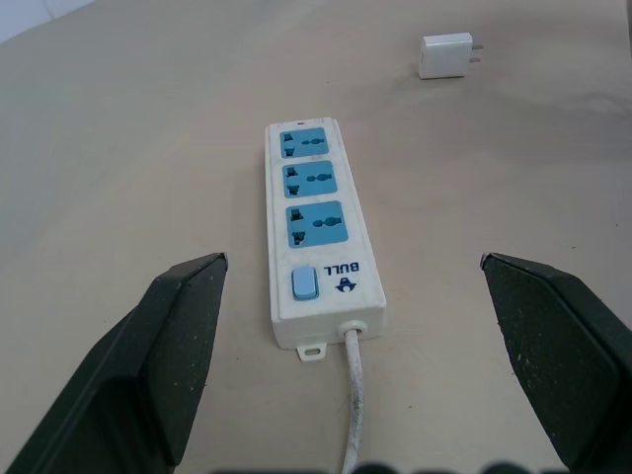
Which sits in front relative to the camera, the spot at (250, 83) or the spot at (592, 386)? The spot at (592, 386)
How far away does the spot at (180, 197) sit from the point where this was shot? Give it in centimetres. 29.0 cm
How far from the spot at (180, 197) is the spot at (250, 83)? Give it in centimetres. 16.6 cm
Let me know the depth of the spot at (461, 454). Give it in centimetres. 16.8 cm
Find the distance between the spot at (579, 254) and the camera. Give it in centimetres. 23.6 cm
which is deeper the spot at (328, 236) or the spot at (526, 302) The spot at (328, 236)
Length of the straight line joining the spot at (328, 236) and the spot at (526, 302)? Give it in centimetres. 13.2 cm
